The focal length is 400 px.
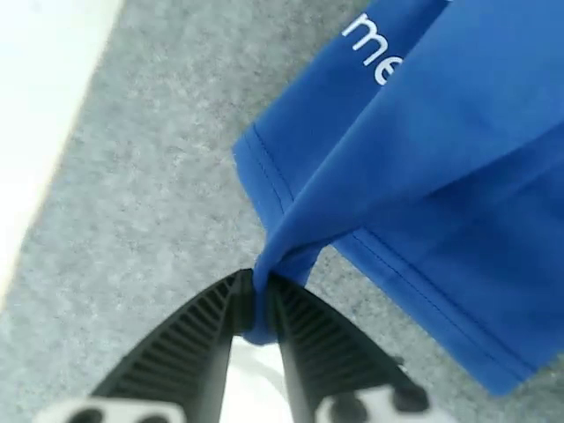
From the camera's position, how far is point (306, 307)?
4.34 inches

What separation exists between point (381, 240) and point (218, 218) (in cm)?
9.9

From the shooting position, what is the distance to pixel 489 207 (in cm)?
15.6

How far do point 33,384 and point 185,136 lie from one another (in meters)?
0.230

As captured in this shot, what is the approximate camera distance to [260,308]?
12.5 centimetres

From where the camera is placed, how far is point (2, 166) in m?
0.270

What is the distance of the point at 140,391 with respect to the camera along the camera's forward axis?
0.264 ft

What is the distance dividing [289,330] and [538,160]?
0.378ft

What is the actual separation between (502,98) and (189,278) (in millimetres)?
189

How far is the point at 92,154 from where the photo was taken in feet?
0.893

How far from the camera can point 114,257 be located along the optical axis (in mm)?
269

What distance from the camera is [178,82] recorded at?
0.800 feet

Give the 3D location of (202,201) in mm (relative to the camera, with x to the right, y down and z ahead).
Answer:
(-49, -8, 241)

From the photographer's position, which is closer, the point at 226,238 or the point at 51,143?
the point at 226,238

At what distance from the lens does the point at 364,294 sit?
0.202 meters

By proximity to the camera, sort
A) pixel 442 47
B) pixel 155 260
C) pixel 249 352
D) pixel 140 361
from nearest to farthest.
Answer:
pixel 140 361, pixel 442 47, pixel 249 352, pixel 155 260

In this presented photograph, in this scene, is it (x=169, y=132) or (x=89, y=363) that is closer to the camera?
(x=169, y=132)

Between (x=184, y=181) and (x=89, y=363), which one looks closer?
(x=184, y=181)

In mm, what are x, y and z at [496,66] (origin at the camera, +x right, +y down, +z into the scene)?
(75, -51, 139)

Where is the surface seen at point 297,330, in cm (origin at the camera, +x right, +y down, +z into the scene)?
(0.4, 3.0, 10.2)

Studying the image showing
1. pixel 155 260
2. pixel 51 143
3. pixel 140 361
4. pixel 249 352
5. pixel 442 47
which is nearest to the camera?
pixel 140 361

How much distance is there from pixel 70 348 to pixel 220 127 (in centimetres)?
19.6

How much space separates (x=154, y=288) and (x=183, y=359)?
177mm
